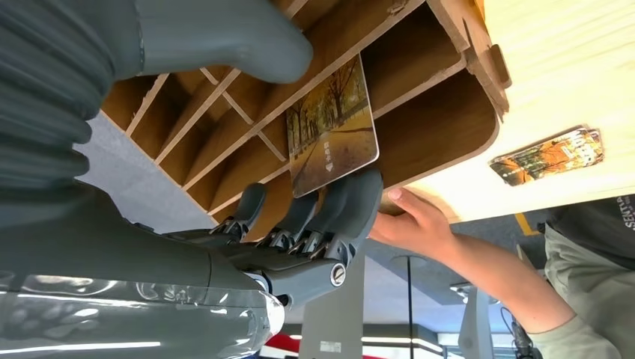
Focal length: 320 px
shallower of point (349, 82) and point (386, 18):
point (386, 18)
camera proximity point (478, 146) vs point (275, 105):
point (478, 146)
point (307, 158) camera distance:
150 millimeters
farther item, point (319, 132) vs point (534, 295):
point (534, 295)
Euclidean distance point (307, 158) to point (349, 82):
39 millimeters
